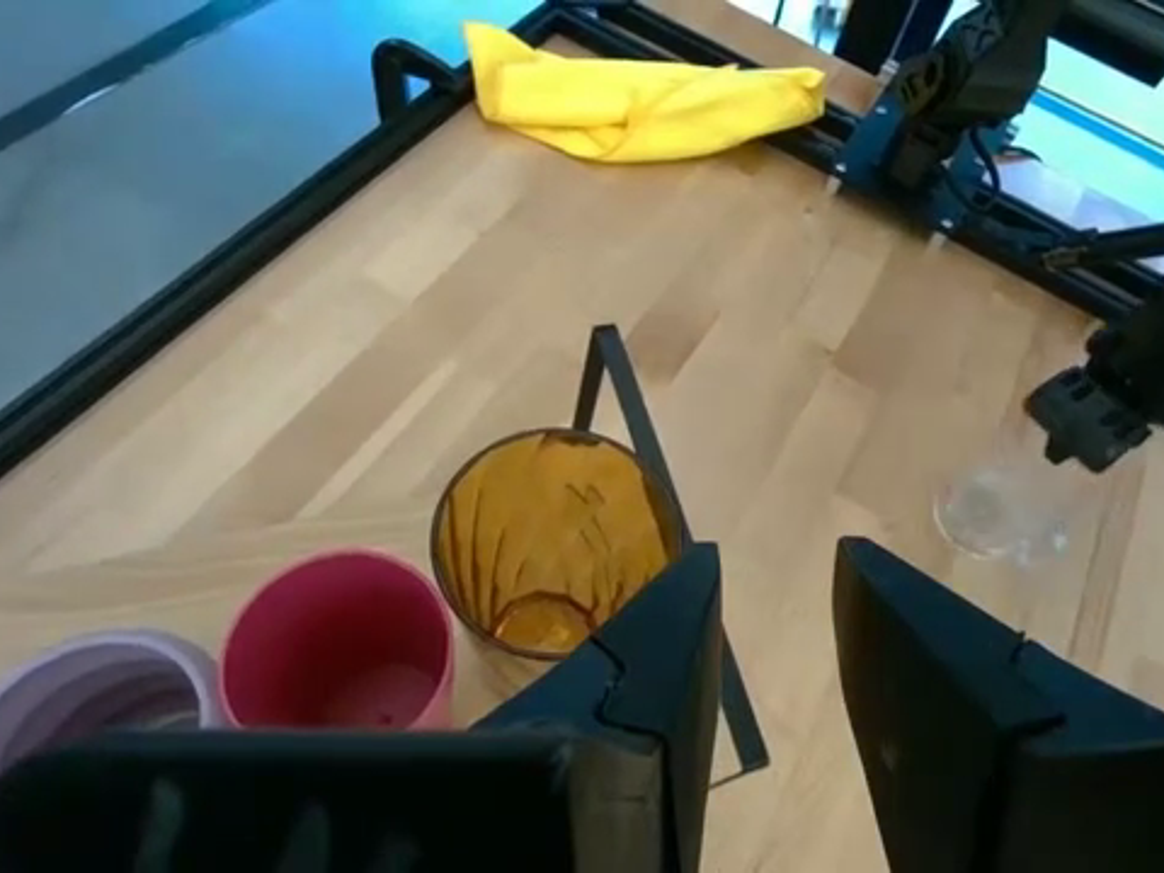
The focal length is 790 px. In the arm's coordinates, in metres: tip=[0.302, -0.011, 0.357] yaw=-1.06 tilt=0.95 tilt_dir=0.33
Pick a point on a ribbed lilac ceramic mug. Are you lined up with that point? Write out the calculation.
Ribbed lilac ceramic mug: at (124, 680)
Spot straight below the gripper: (534, 853)
Offset right in the image ≈ -0.172 m
Offset up in the image ≈ 0.043 m
Image right, in the arm's axes = (cos(yaw), sin(yaw)) = (cos(-1.06), sin(-1.06)) = (0.489, -0.872)
Image up, in the arm's axes = (-sin(yaw), cos(yaw)) = (0.872, 0.489)
Move = offset right × image right + offset up × image up = -0.172 × (0.489, -0.872) + 0.043 × (0.872, 0.489) = (-0.047, 0.171) m
Goal = tip + move = (0.302, -0.011) + (-0.047, 0.171) = (0.255, 0.160) m
Distance to move = √((-0.047)² + 0.171²) = 0.177 m
Lined up (within 0.02 m)? 0.177 ≥ 0.02, so no
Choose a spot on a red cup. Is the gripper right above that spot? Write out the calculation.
Red cup: at (338, 651)
Spot straight below the gripper: (534, 853)
Offset right in the image ≈ -0.098 m
Offset up in the image ≈ 0.064 m
Image right, in the arm's axes = (cos(yaw), sin(yaw)) = (cos(-1.06), sin(-1.06)) = (0.489, -0.872)
Image up, in the arm's axes = (-sin(yaw), cos(yaw)) = (0.872, 0.489)
Move = offset right × image right + offset up × image up = -0.098 × (0.489, -0.872) + 0.064 × (0.872, 0.489) = (0.008, 0.117) m
Goal = tip + move = (0.302, -0.011) + (0.008, 0.117) = (0.310, 0.106) m
Distance to move = √(0.008² + 0.117²) = 0.117 m
Lined up (within 0.02 m)? 0.117 ≥ 0.02, so no
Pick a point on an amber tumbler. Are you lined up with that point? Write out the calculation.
Amber tumbler: at (554, 520)
Spot straight below the gripper: (534, 853)
Offset right in the image ≈ -0.015 m (as if seen from straight overhead; perspective puts the point's pixel right of the landing spot)
Offset up in the image ≈ 0.120 m
Image right, in the arm's axes = (cos(yaw), sin(yaw)) = (cos(-1.06), sin(-1.06)) = (0.489, -0.872)
Image up, in the arm's axes = (-sin(yaw), cos(yaw)) = (0.872, 0.489)
Move = offset right × image right + offset up × image up = -0.015 × (0.489, -0.872) + 0.120 × (0.872, 0.489) = (0.097, 0.072) m
Goal = tip + move = (0.302, -0.011) + (0.097, 0.072) = (0.399, 0.061) m
Distance to move = √(0.097² + 0.072²) = 0.121 m
Lined up (within 0.02 m)? 0.121 ≥ 0.02, so no
